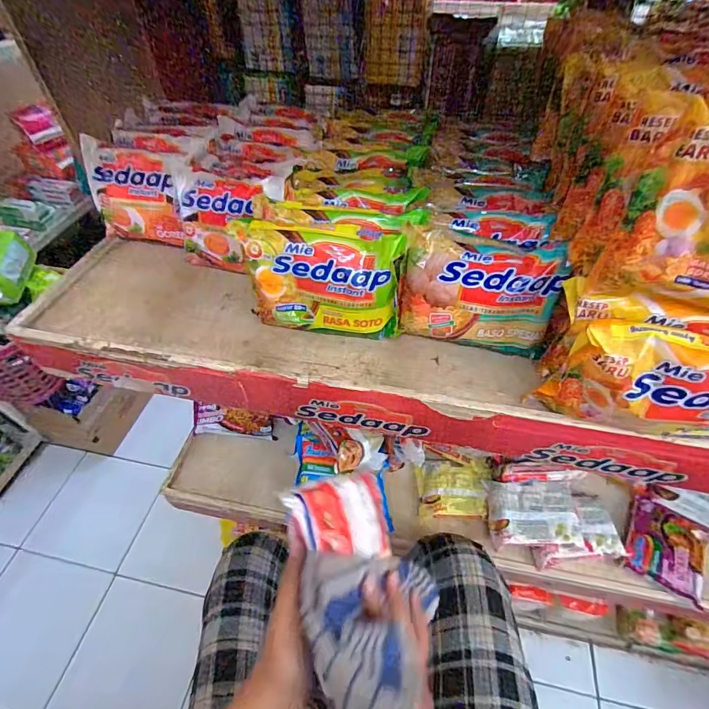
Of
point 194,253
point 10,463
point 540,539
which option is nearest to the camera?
point 194,253

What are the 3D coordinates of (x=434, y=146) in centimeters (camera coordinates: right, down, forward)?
(8.6, -22.5, 43.1)

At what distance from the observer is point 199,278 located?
45.2 centimetres

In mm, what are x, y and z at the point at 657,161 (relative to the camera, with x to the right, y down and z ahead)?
(174, -111, 229)

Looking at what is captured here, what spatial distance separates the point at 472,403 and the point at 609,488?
537mm

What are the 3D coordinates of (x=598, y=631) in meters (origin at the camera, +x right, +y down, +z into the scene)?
(0.555, 0.630, 0.906)

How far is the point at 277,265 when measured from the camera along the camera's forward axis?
0.339 meters

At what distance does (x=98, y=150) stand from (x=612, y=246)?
1.673 ft

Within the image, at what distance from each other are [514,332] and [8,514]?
154.1 cm

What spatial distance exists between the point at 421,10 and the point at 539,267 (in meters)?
0.387

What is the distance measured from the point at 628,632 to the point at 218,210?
1.184m

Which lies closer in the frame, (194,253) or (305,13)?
(194,253)

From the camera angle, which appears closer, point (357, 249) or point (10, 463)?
point (357, 249)

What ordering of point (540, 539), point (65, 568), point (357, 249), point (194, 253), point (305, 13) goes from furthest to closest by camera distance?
point (65, 568), point (540, 539), point (305, 13), point (194, 253), point (357, 249)

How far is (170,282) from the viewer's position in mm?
448

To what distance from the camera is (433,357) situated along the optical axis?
0.367 metres

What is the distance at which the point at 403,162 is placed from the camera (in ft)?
1.324

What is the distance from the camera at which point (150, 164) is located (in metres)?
0.427

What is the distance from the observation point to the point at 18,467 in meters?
1.273

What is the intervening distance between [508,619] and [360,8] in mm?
781

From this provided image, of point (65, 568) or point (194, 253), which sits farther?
point (65, 568)

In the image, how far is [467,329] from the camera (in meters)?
0.345

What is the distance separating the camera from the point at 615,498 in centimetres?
67.4
